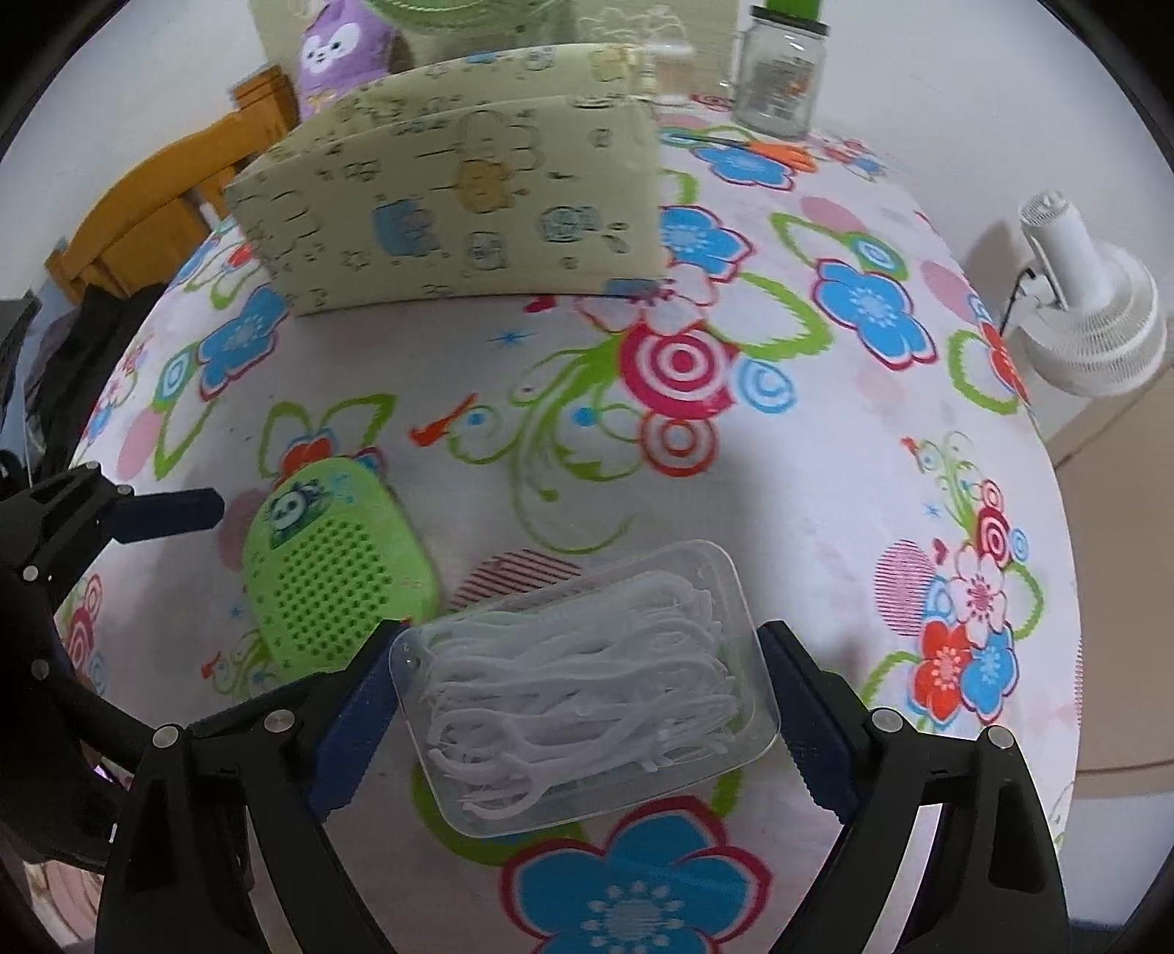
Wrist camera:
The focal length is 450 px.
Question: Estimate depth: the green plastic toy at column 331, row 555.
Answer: Estimated at 14.3cm.

